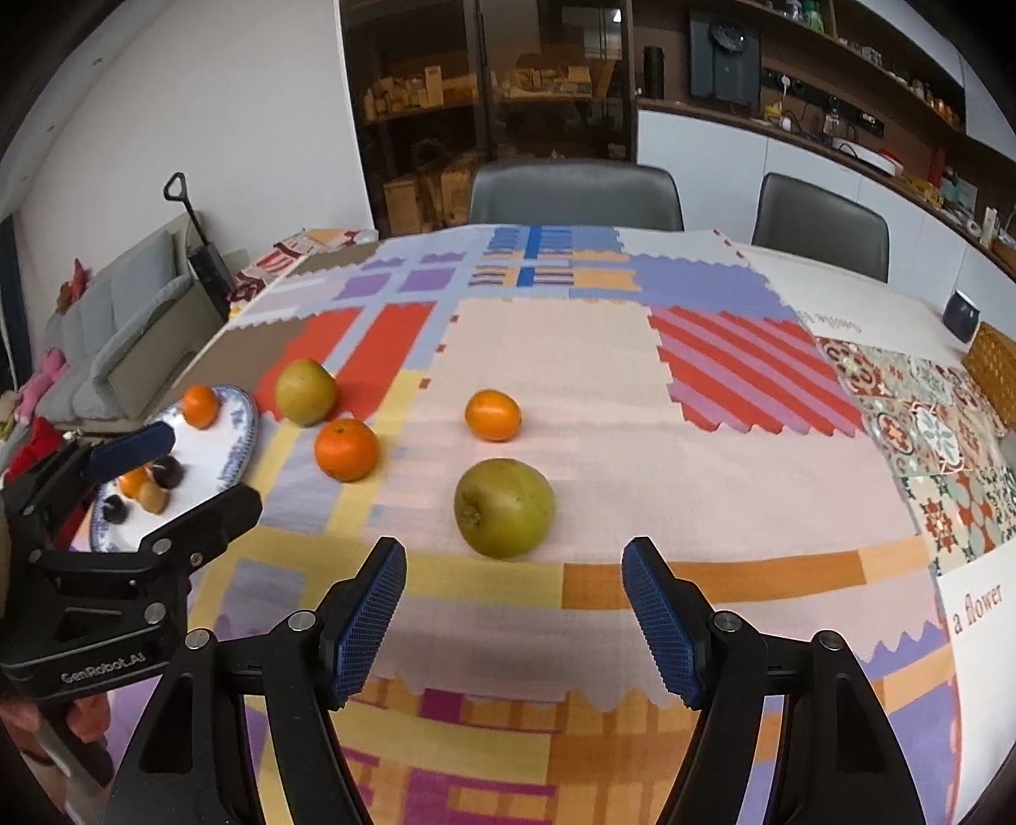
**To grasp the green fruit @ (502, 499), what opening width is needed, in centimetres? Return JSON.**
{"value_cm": 4.8}

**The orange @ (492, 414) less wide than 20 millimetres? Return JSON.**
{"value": false}

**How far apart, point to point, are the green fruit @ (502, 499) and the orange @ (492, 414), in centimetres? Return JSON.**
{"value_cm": 7.7}

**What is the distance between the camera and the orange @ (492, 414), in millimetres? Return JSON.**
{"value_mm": 235}

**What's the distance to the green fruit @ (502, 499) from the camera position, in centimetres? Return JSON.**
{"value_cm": 17.0}

